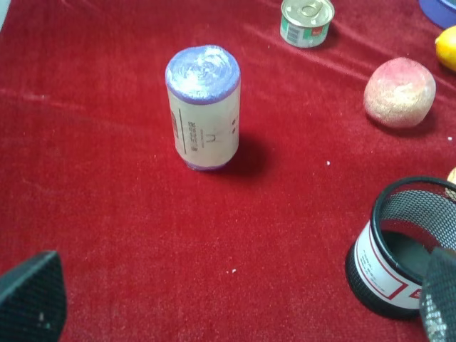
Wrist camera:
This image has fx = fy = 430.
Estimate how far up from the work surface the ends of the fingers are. ~26.1 cm
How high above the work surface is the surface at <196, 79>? ~11.5 cm
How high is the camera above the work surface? ~38.2 cm
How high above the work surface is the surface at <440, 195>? ~8.4 cm
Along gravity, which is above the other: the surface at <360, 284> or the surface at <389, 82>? the surface at <389, 82>
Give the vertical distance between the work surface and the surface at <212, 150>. ~3.8 cm
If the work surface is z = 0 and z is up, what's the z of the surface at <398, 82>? ~6.0 cm
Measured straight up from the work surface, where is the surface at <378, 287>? ~4.2 cm
